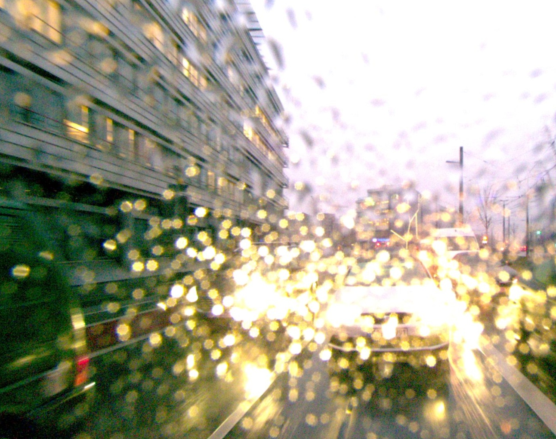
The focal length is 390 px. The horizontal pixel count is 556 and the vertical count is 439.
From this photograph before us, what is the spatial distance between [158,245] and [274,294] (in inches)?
752

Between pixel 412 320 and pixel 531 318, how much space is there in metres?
1.66

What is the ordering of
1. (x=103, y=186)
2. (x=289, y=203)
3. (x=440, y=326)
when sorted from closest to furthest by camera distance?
(x=440, y=326) → (x=103, y=186) → (x=289, y=203)

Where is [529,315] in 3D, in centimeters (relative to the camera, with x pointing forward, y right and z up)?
(486, 359, -136)

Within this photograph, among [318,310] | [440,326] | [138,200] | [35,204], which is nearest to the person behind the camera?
[440,326]

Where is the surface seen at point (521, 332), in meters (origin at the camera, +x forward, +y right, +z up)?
(5.11, 3.65, -1.69)

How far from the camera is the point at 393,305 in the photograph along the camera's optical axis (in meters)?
5.42

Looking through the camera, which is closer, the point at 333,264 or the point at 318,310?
the point at 318,310

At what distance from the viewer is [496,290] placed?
364 inches

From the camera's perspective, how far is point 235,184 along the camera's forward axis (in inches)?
1427

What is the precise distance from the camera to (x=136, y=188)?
68.9 feet

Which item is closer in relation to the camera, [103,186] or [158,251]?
[103,186]

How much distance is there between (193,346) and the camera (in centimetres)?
737

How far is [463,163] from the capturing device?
1148 inches

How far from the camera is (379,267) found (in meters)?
6.98

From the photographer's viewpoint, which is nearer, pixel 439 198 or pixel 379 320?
pixel 379 320

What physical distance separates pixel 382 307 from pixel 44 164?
14.5 metres

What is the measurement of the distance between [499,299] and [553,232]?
3957 centimetres

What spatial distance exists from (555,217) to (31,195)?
1816 inches

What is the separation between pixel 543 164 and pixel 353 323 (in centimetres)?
1036

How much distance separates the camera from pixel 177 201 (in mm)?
20513

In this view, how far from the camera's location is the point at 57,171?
16.7 metres

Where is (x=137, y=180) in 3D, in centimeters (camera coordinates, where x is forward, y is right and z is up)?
(2098, -623, 173)
